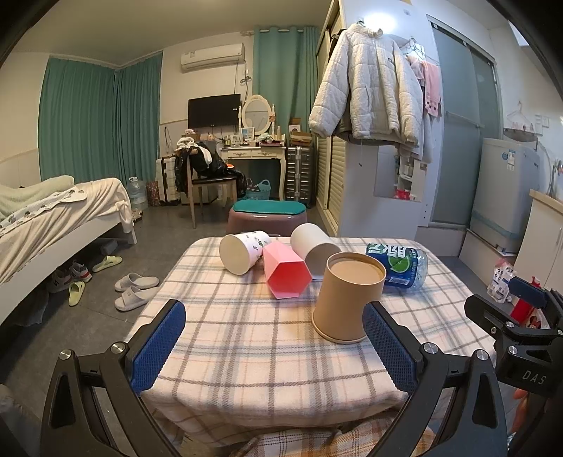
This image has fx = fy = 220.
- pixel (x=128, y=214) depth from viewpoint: 144.1 cm
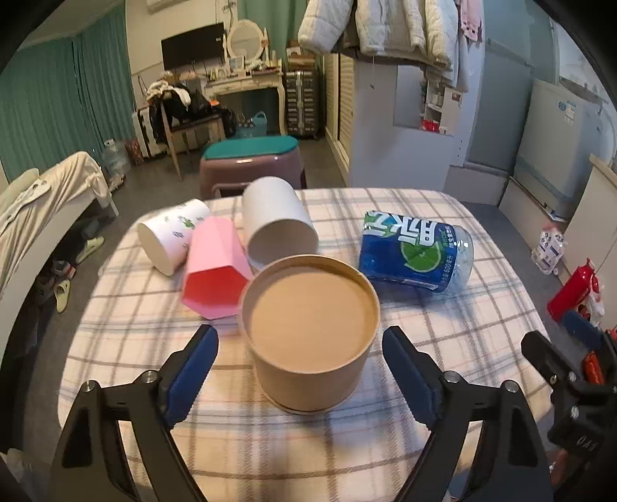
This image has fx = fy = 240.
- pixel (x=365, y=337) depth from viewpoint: 10.9 cm
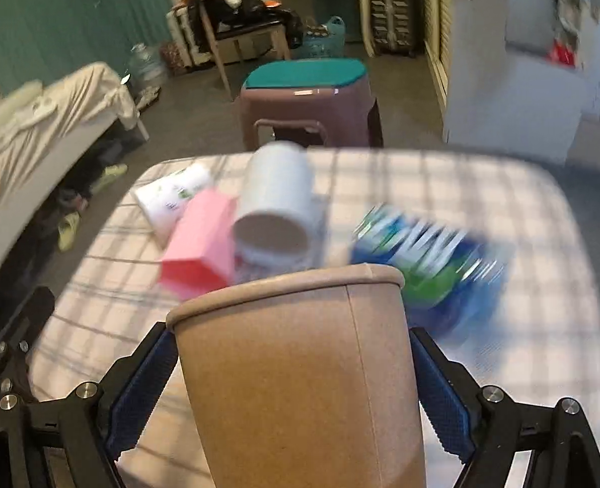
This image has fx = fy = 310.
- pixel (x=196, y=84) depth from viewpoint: 216.3 cm
